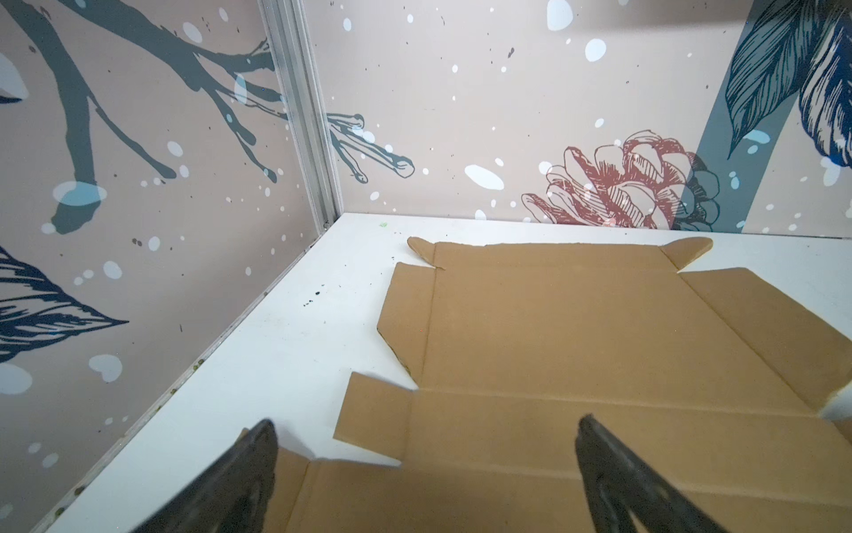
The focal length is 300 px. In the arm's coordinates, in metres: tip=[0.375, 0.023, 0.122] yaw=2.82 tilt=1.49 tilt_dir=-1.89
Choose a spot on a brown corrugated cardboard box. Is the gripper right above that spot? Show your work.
Brown corrugated cardboard box: pixel (534, 336)
Going straight down, the gripper lands: below the image
Gap right in the image ≈ 0.099 m
Gap up in the image ≈ 0.145 m
Image right, in the arm's axes = (cos(yaw), sin(yaw)) = (cos(2.82), sin(2.82)) = (-0.949, 0.316)
Image up, in the arm's axes = (-sin(yaw), cos(yaw)) = (-0.316, -0.949)
Move = gap right × image right + gap up × image up = 0.099 × (-0.949, 0.316) + 0.145 × (-0.316, -0.949) = (-0.140, -0.106) m
Target = tip + move = (0.375, 0.023) + (-0.140, -0.106) = (0.235, -0.083) m
Length of the move = √((-0.140)² + (-0.106)²) = 0.176 m
Lined up (within 0.02 m)? 0.176 ≥ 0.02, so no
